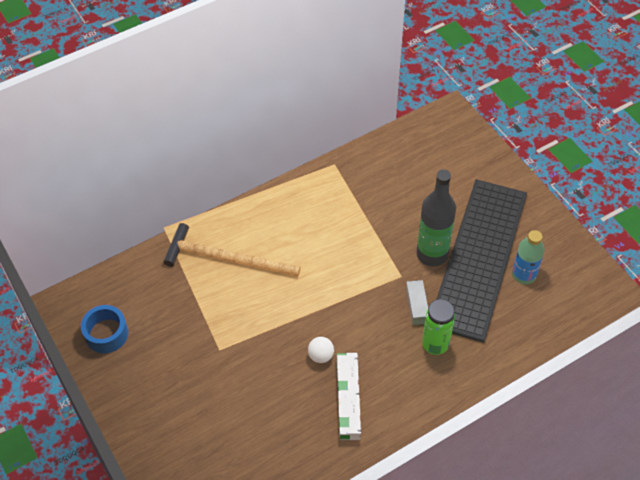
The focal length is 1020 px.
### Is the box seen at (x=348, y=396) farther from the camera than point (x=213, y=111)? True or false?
false

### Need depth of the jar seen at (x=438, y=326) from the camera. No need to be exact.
215cm

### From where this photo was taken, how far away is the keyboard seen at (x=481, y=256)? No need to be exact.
238cm

